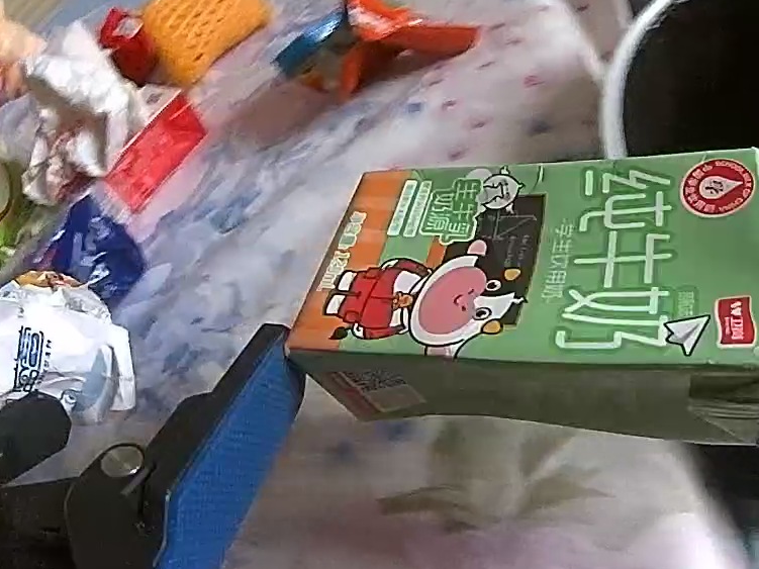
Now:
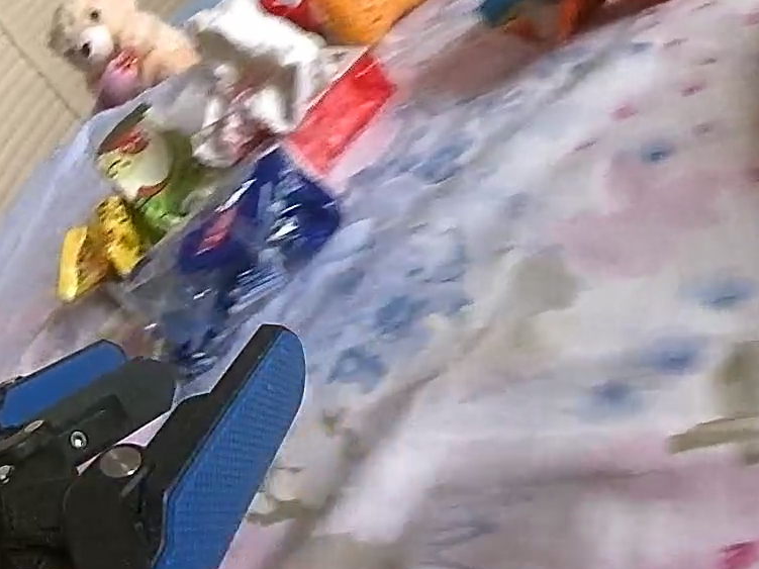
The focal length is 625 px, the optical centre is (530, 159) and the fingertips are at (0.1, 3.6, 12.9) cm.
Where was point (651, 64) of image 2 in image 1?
[423, 125]
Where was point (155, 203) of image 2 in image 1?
out of view
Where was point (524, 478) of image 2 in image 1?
[266, 522]
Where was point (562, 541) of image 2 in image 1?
out of view
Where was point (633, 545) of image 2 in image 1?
out of view
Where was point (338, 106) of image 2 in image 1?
[151, 147]
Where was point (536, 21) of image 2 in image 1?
[324, 75]
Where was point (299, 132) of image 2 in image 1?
[113, 175]
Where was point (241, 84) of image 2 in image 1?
[61, 128]
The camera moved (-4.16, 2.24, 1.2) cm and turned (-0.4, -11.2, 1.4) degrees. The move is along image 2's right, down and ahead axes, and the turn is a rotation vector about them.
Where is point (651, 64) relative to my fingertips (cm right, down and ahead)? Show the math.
Match in image 1: (423, 125)
Lens distortion: small
With the camera's turn undone = (423, 125) rotated by (0.4, 11.2, -1.4) degrees = (545, 122)
Shift in x = 545 - 651 = -106 px
Pixels from centre = 545 - 530 = 15 px
Depth = (focal length * move right - pixels from centre * move ahead) / shift = (625 * (-4.16) - 15 * 1.2) / (-106) = (-2600 - 18) / (-106) = -2618 / (-106) = 24.7 cm
Right of the camera ~ 4.9 cm
Down from the camera ~ -3.9 cm
From the fingertips = (right, down, depth) - fingertips = (4.9, -3.9, 24.7) - (0.1, 3.6, 12.9) = (4.8, -7.5, 11.8) cm
Is that point where the fingertips would close? no
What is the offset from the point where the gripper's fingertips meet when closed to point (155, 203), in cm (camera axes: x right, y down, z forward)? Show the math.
Match in image 1: out of view, so can't triangulate
Depth ~ 28.7 cm
Right of the camera ~ -19.9 cm
Down from the camera ~ 2.3 cm
From the fingertips = (right, down, depth) - fingertips = (-19.9, 2.3, 28.7) - (0.1, 3.6, 12.9) = (-20.0, -1.3, 15.8) cm
Is that point where the fingertips would close? no
